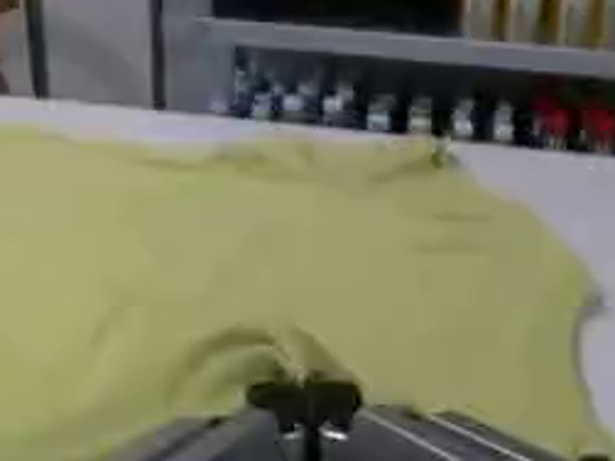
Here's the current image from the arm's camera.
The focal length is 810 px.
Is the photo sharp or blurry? The photo is blurry, with soft edges and little fine detail.
Who's closer to the camera, pixel (x=542, y=50) or the T-shirt located at (x=30, y=297)? T-shirt located at (x=30, y=297)
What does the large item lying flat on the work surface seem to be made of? Soft fabric
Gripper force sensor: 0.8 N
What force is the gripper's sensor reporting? The gripper's force sensor reports 0.8 N.
Based on this photo, what's the distance between pixel (x=444, y=101) and the T-shirt located at (x=30, y=297) (meters)? No need to be exact. Leave out the unit. 1.2
Tell me how far it is between pixel (x=13, y=38) and pixel (x=459, y=145). Measure in meters. No need to be exact. Leave out the unit. 1.8
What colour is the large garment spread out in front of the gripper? The garment is yellow-green.
